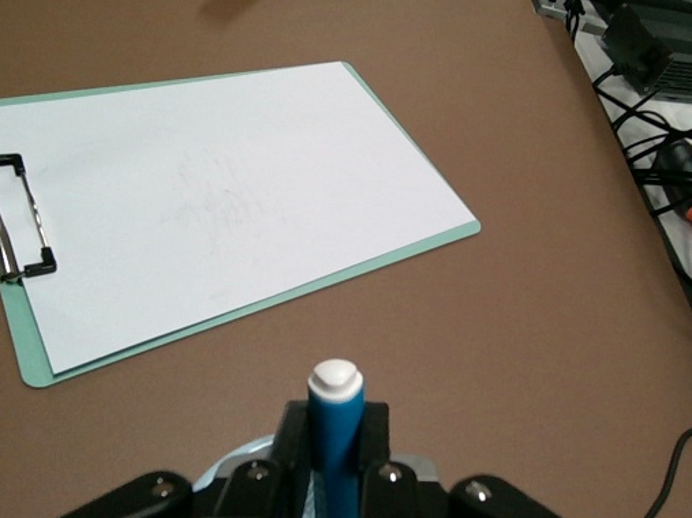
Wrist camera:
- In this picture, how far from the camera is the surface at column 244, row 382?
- 11.5 inches
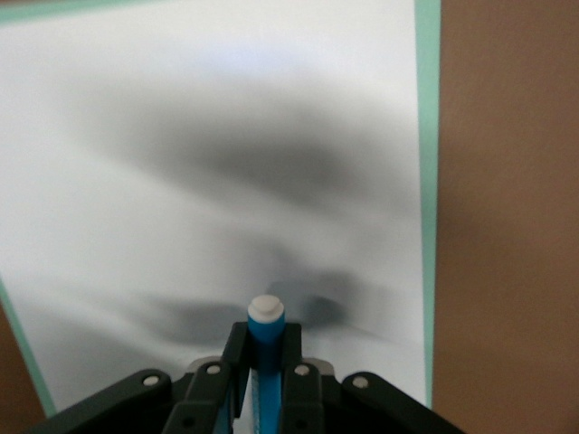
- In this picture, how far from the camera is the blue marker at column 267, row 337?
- 5.6 inches
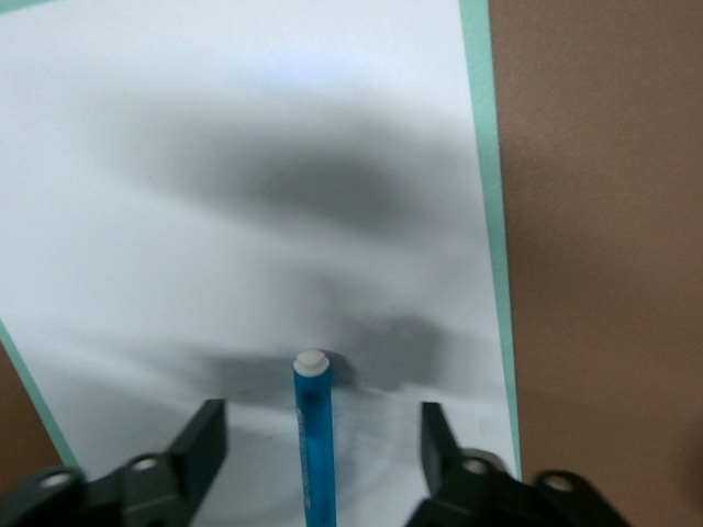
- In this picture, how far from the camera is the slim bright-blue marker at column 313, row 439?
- 7.4 inches
